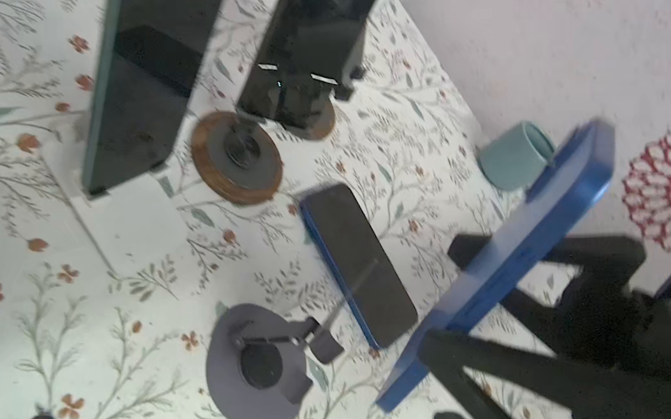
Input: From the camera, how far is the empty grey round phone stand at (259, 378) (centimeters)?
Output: 30.2 centimeters.
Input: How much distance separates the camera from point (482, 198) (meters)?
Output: 0.642 meters.
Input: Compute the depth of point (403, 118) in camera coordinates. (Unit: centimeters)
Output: 61.1 centimeters.
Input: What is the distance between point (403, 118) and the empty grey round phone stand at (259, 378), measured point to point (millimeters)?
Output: 411 millimeters.
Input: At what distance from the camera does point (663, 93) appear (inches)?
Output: 26.3 inches.
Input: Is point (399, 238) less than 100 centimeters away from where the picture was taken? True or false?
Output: True.
